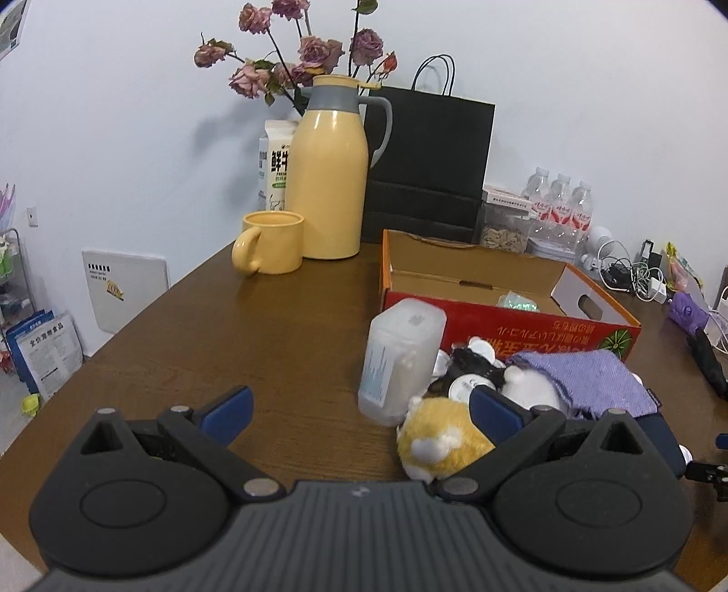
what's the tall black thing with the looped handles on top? a black paper shopping bag
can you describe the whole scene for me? a dark brown table stands against a pale wall, with a yellow jug and mug, some flowers, a black bag and an open red box towards the back. nearer the camera there's a whitish block-shaped object, a fluffy yellow and white thing and a purple cloth. black gripper parts with blue pads show along the bottom edge.
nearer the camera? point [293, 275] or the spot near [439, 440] the spot near [439, 440]
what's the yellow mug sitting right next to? a tall yellow jug with a grey handle
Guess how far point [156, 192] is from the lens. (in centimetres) 81.0 cm
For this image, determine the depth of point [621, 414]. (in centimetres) 7.6 cm
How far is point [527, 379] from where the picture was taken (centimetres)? 22.7 cm
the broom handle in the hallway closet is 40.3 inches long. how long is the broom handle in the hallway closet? the broom handle is 40.3 inches long.
